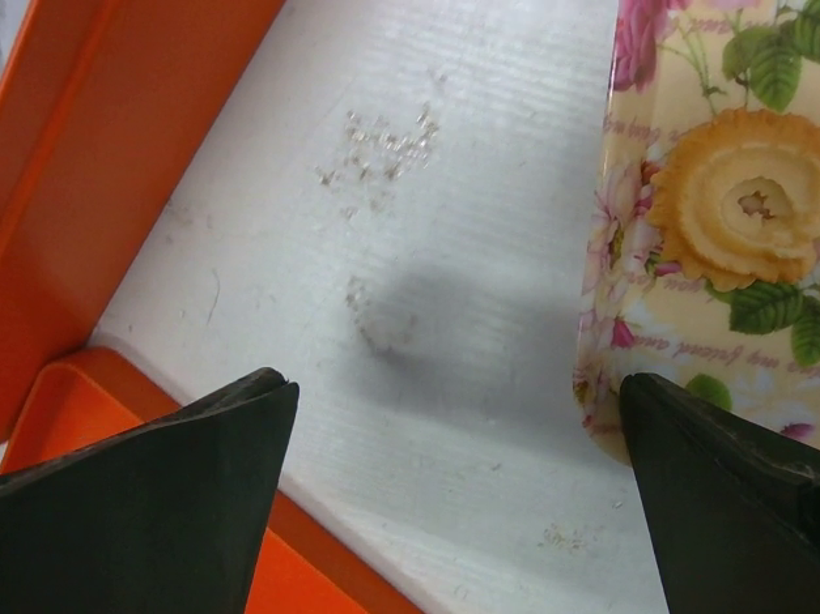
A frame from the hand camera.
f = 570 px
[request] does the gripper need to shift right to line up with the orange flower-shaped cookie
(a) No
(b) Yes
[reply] b
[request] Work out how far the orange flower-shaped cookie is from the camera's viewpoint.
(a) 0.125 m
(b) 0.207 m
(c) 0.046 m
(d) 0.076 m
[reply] a
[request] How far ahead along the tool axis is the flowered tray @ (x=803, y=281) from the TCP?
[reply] 0.005 m
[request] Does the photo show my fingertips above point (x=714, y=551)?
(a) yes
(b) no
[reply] a
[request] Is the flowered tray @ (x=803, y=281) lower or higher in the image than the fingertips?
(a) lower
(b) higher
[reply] b
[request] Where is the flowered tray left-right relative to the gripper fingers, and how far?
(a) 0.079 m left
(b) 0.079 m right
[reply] b
